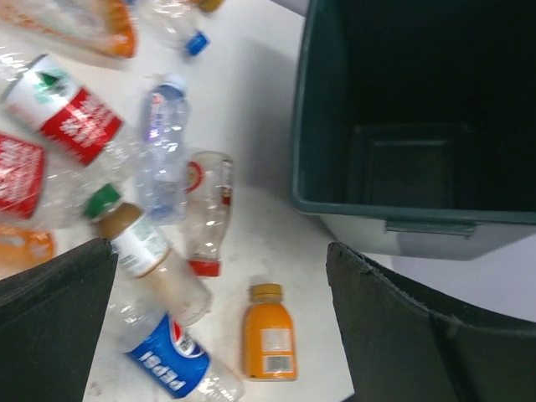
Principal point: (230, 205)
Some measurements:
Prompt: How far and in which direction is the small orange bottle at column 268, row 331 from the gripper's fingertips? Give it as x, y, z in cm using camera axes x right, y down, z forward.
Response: 5.1, 13.7, 29.3

